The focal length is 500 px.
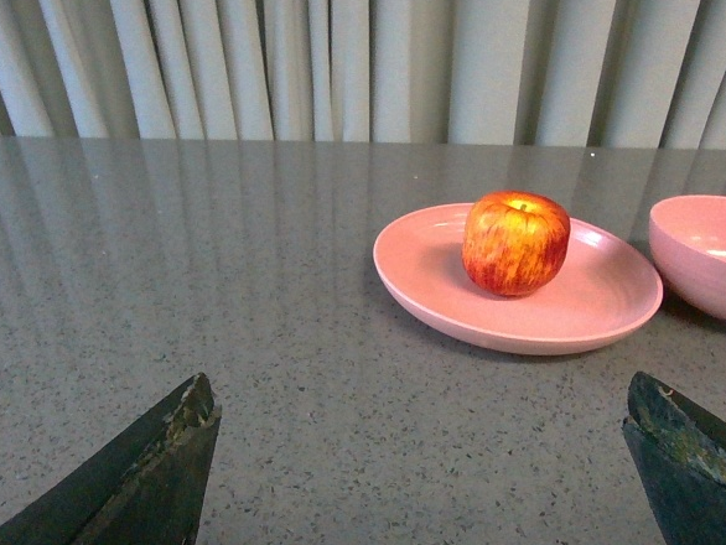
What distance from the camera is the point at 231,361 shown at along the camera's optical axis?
0.287 metres

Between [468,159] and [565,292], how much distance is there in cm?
34.2

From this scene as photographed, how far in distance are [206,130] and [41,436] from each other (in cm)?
56.4

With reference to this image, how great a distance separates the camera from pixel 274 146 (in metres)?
0.689

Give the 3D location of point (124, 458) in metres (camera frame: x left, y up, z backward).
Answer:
(0.035, -0.028, -0.073)

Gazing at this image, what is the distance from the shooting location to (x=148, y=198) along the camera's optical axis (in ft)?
1.695

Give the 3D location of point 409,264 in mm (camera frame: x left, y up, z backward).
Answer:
(-35, 6, -373)

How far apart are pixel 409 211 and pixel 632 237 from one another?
206 mm

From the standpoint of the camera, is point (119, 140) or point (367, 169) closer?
point (367, 169)

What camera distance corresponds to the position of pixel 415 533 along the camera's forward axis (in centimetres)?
19.5

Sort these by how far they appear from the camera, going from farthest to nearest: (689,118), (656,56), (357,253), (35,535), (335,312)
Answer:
(689,118), (656,56), (357,253), (335,312), (35,535)

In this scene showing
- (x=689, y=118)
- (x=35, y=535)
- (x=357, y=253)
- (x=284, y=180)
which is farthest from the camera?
(x=689, y=118)

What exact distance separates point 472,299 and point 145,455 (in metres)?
0.288

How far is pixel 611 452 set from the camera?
0.753 ft

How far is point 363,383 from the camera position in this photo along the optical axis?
0.271 metres

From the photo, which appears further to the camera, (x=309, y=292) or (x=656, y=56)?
(x=656, y=56)

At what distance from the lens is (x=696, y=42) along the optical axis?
0.635m

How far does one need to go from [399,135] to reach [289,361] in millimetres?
504

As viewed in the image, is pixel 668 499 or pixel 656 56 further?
pixel 656 56

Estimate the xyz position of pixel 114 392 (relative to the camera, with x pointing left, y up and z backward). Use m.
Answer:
(0.133, -0.064, -0.263)

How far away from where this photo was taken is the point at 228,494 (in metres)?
0.209

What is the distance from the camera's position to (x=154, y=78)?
675mm

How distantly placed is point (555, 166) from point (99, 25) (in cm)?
63.0
